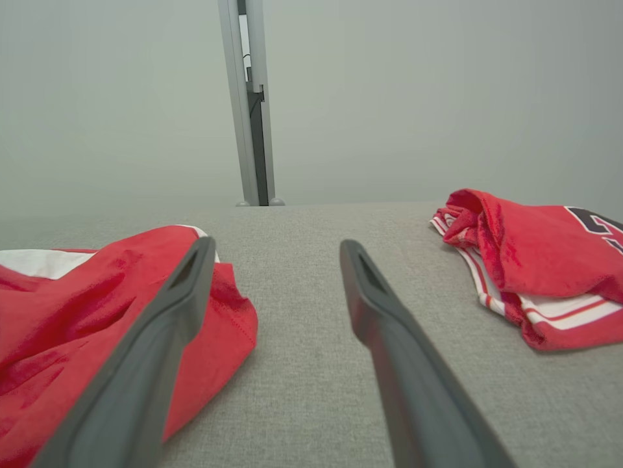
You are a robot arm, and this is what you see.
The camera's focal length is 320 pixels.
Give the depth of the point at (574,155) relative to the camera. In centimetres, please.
Estimated at 73.6 centimetres.
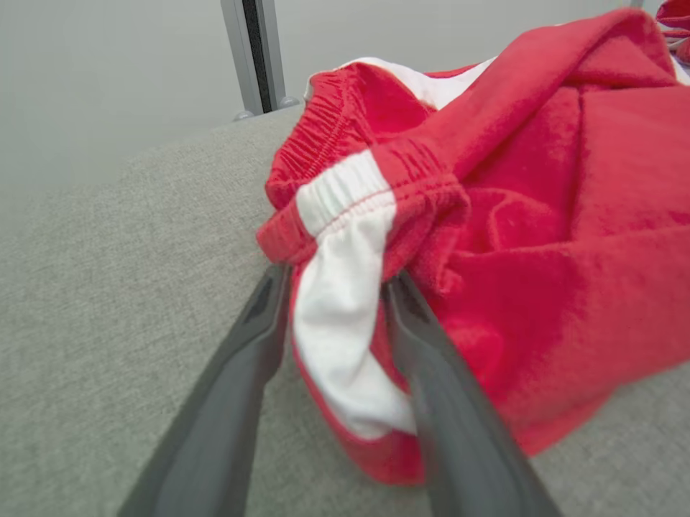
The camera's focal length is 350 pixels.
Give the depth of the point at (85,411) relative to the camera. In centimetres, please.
Estimated at 10.7 centimetres.
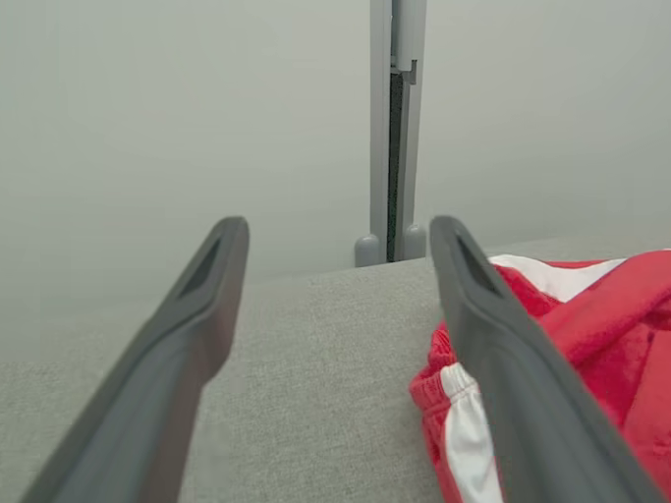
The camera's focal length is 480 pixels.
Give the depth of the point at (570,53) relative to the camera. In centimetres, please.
Estimated at 69.7 centimetres.
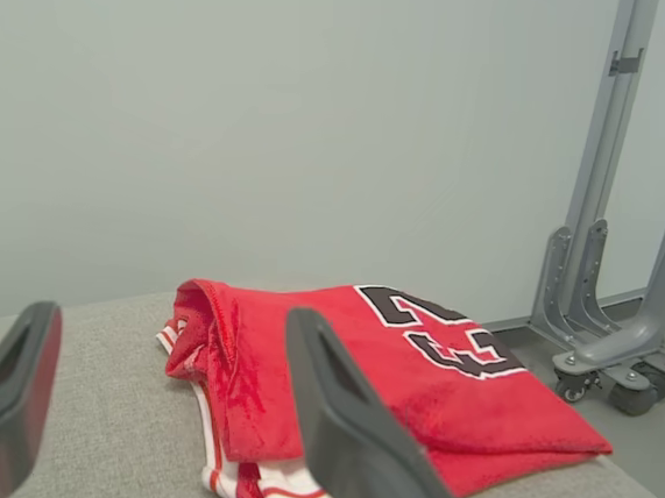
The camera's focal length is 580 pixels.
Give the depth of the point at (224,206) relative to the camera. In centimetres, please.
Estimated at 76.5 centimetres.
